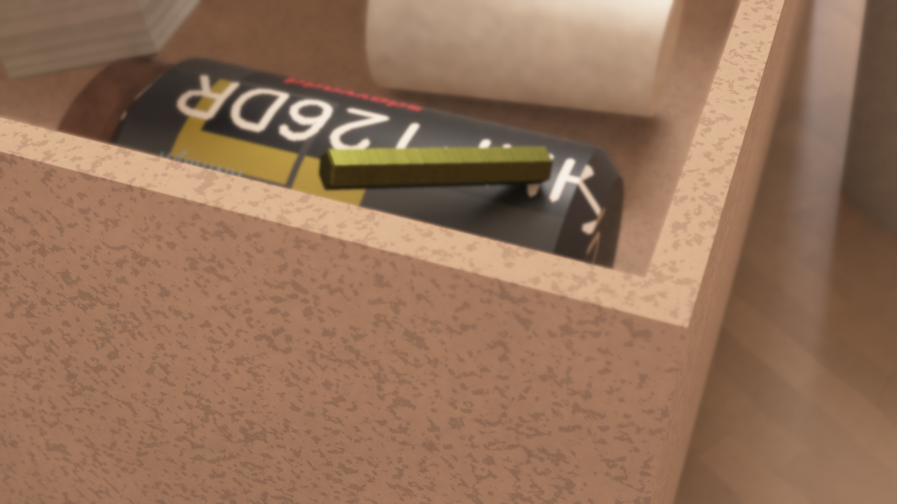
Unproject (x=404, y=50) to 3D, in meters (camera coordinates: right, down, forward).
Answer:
(-0.014, -0.067, 0.406)

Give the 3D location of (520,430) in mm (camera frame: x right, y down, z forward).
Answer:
(9, 22, 149)

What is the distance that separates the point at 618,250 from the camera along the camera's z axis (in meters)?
0.384

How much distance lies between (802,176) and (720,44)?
0.075 metres

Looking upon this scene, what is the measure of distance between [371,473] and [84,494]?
0.058m

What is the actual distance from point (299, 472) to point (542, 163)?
12.1 centimetres

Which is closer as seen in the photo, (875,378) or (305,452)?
(305,452)

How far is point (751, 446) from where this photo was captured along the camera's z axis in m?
0.334

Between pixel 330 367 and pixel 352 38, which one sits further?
pixel 352 38

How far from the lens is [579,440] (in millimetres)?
147

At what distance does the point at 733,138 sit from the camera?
0.153m

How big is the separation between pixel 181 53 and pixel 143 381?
12.17 inches

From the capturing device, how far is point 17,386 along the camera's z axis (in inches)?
7.19

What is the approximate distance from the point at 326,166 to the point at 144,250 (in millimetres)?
104

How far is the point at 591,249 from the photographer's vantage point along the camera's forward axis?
0.936 feet

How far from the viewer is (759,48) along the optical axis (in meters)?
0.168

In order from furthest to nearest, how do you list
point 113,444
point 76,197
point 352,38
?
point 352,38, point 113,444, point 76,197

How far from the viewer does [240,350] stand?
0.519 feet

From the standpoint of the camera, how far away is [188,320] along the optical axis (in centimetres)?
15.8

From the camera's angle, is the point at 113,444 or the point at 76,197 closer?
the point at 76,197

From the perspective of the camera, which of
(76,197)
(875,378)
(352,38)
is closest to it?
(76,197)

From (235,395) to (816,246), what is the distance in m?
0.272

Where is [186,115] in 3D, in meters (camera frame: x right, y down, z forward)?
(-0.063, -0.033, 0.298)
